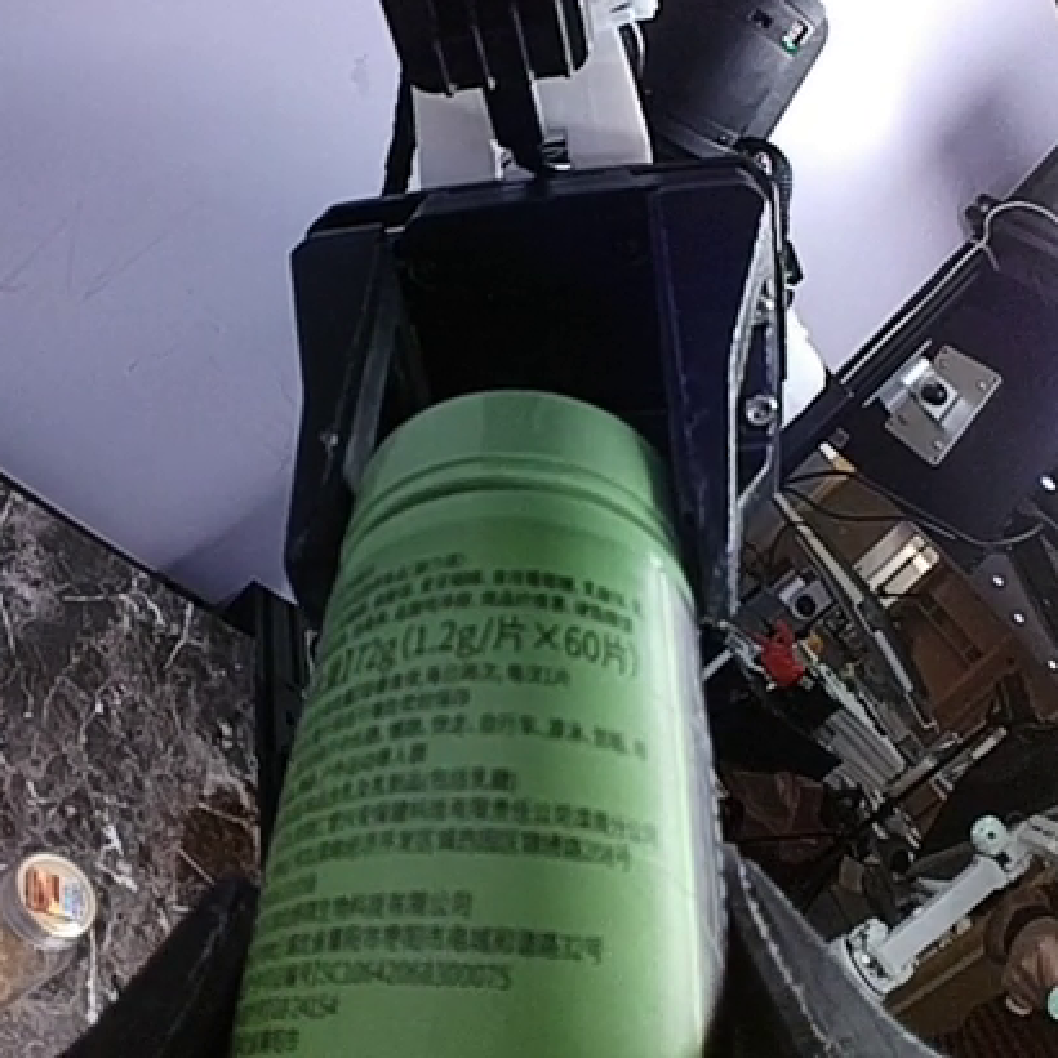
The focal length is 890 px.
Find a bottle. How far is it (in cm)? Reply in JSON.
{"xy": [491, 888], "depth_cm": 6.5}
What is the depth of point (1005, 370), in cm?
74.7
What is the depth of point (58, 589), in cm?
56.7
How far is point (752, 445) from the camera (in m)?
0.166
